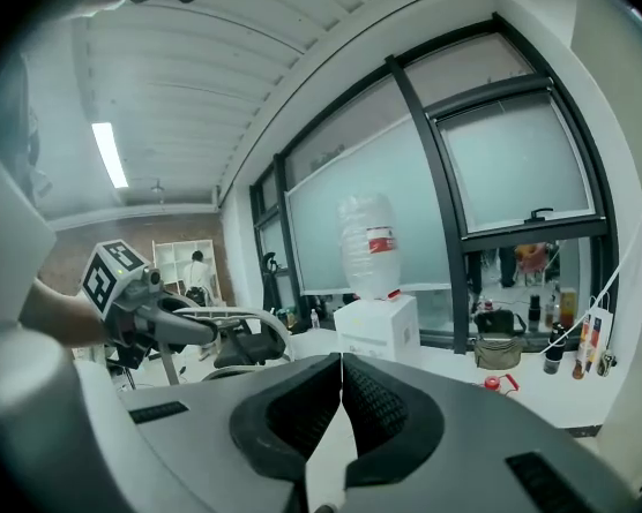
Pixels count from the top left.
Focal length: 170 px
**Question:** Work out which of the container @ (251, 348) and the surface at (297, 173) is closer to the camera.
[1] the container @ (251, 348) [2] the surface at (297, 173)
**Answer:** 1

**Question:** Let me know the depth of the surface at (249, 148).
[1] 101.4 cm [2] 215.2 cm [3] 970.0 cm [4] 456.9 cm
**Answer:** 2

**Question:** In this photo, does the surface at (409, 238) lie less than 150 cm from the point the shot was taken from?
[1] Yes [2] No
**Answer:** 1

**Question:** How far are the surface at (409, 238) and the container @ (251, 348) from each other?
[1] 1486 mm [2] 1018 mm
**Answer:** 1

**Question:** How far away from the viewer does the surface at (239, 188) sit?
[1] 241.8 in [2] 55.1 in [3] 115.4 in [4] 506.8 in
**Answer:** 3

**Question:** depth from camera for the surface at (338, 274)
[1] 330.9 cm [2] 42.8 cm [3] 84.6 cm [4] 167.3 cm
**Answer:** 4

